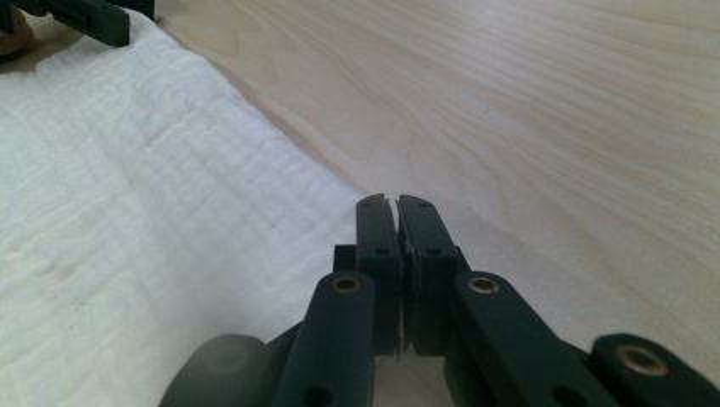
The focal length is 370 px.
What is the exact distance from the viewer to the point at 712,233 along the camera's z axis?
3.90 inches

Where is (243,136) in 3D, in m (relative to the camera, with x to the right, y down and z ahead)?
(-0.048, -0.028, 0.153)

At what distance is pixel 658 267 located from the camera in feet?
0.320

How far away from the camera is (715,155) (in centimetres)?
11.0

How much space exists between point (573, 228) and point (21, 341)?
7.28 inches

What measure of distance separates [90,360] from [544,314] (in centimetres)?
14.3

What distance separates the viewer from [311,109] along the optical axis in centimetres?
16.3

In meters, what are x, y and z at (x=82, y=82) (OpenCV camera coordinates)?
(-0.167, -0.073, 0.221)

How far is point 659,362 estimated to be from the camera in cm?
5.3

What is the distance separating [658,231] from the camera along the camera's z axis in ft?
0.336

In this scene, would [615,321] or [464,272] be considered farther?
[615,321]

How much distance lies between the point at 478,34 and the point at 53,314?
197mm

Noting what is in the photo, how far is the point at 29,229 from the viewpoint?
163 millimetres

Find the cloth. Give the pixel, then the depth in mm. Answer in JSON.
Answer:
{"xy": [153, 221], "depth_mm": 139}

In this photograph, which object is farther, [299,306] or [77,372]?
[77,372]

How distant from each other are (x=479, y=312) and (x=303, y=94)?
5.37 inches

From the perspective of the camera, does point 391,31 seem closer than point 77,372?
No

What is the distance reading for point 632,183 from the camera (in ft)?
0.365
